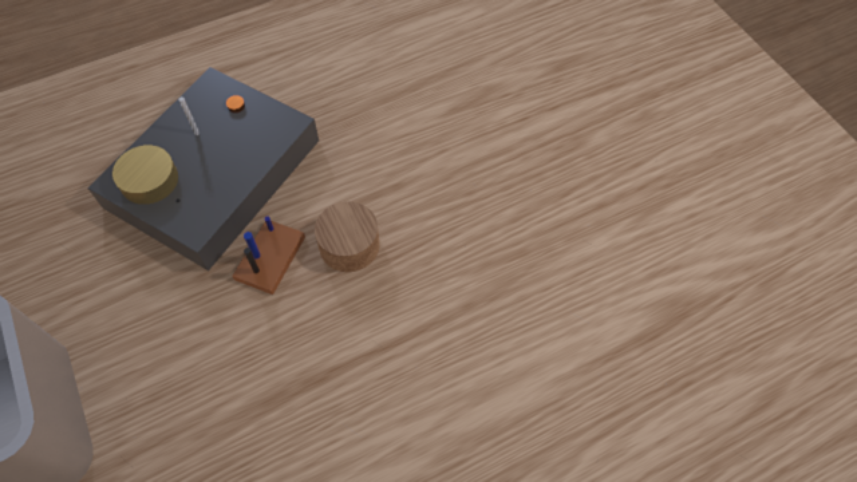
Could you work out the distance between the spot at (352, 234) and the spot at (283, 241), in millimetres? 70 millimetres
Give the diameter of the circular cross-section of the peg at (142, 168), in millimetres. 52 millimetres
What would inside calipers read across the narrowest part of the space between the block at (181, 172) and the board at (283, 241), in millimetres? 16 millimetres
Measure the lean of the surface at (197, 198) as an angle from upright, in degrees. 90°
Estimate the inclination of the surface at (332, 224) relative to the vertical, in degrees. 90°
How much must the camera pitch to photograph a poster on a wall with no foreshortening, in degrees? 61°
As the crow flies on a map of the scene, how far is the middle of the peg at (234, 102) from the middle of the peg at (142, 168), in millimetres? 111 millimetres
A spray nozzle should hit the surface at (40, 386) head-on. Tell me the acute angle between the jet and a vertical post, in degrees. 90°
